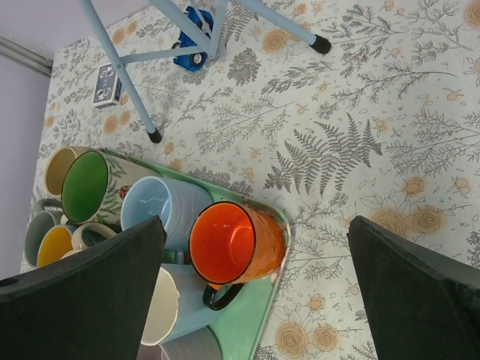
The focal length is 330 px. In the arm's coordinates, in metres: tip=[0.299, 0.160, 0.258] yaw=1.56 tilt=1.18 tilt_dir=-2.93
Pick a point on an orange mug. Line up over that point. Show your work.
Orange mug: pixel (237, 243)
Where the gripper would land: (365, 248)
Offset right in the picture ≈ -0.160 m
Offset up in the picture ≈ 0.010 m
Picture right, in the arm's axes = (cos(yaw), sin(yaw)) = (cos(1.56), sin(1.56)) = (0.011, 1.000)
Picture up, in the arm's axes = (-sin(yaw), cos(yaw)) = (-1.000, 0.011)
Move = offset right × picture right + offset up × picture up = -0.160 × (0.011, 1.000) + 0.010 × (-1.000, 0.011) = (-0.012, -0.160) m
New position = tip + move = (0.299, 0.160) + (-0.012, -0.160) = (0.287, 0.000) m
Length of the move = √((-0.012)² + (-0.160)²) = 0.160 m
Lined up before moving (within 0.02 m)? 0.160 ≥ 0.02, so no
